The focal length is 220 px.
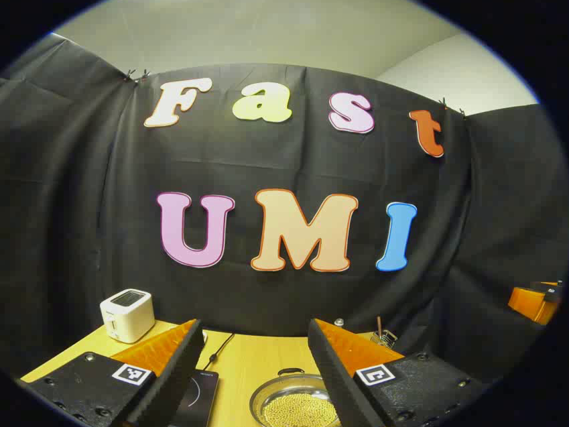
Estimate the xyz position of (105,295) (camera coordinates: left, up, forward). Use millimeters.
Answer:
(832, -434, 671)

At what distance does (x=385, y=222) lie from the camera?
0.801 metres

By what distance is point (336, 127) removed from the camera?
79.7 cm

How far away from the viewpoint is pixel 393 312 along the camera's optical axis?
80.7 cm

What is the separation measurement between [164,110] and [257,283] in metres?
0.931

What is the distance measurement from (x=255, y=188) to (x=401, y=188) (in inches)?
23.73

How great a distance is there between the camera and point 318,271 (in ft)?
2.549

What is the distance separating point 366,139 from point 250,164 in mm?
497

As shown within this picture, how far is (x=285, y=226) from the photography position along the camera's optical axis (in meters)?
0.761

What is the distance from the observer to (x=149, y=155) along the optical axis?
739 mm

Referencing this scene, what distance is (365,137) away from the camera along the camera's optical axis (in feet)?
2.655

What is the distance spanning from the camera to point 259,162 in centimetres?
77.2

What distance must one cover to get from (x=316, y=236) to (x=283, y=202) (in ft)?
0.596

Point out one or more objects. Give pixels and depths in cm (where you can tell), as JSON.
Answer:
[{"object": "flat black induction cooktop", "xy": [193, 410]}, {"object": "cable", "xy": [214, 354]}, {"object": "white toaster", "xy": [128, 314], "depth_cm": 48.1}, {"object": "shallow steel pot", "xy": [297, 407]}]

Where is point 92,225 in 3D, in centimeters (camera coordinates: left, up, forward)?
(83.9, -4.4, 65.9)
